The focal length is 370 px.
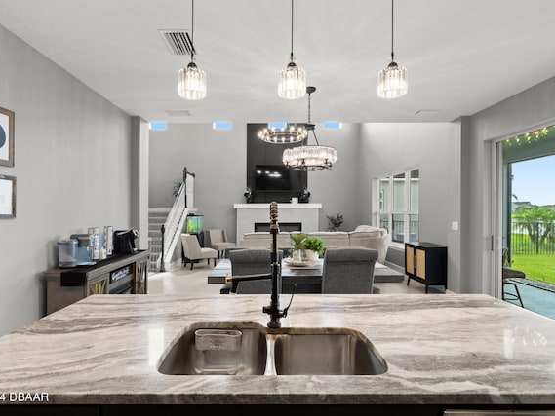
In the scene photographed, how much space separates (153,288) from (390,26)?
4.98m

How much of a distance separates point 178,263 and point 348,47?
6.70 m

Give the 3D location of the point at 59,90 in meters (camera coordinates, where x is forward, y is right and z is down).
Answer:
(3.47, -2.04, -1.10)

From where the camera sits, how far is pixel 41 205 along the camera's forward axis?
10.4 ft

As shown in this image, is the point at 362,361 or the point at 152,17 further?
the point at 152,17

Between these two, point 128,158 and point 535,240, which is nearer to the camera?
point 535,240

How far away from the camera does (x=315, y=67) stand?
342 centimetres

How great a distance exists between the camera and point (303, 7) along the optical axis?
2.41 meters

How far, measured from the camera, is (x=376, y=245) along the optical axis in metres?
6.86

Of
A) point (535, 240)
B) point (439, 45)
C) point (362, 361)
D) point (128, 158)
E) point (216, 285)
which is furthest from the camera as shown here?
point (216, 285)

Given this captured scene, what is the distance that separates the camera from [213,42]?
9.62ft

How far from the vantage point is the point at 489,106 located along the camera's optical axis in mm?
4706

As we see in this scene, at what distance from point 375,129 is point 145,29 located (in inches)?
294

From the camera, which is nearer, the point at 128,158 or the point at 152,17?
the point at 152,17

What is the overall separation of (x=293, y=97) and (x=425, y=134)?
5.28 meters

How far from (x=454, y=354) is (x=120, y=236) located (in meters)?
3.88

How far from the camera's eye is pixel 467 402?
2.75 feet

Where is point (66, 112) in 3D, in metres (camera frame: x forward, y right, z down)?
(3.60, -2.04, -0.93)

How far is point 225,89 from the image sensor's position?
4031 mm

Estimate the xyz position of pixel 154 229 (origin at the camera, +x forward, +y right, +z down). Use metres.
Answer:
(8.61, -2.86, 0.50)

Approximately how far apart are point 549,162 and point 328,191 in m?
6.87

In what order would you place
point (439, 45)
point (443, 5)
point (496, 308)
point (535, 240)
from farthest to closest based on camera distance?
point (535, 240) → point (439, 45) → point (443, 5) → point (496, 308)

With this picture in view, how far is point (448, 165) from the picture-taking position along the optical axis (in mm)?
5718
